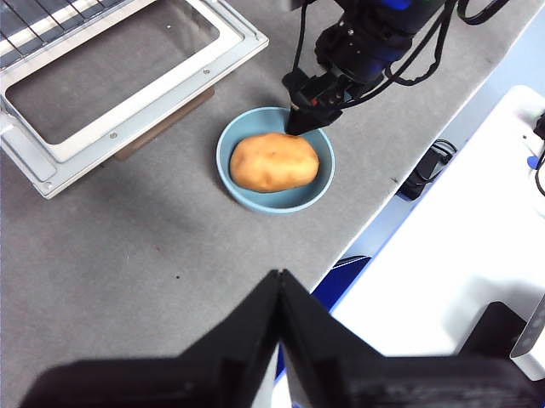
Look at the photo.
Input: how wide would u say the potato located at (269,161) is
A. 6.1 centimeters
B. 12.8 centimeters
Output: A
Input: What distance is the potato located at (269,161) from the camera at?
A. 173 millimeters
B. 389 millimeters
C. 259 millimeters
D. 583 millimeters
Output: B
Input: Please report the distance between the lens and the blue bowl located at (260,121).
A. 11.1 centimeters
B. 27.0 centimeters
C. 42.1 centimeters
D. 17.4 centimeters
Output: C
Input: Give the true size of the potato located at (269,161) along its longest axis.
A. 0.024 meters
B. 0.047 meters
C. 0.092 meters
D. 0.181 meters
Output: C
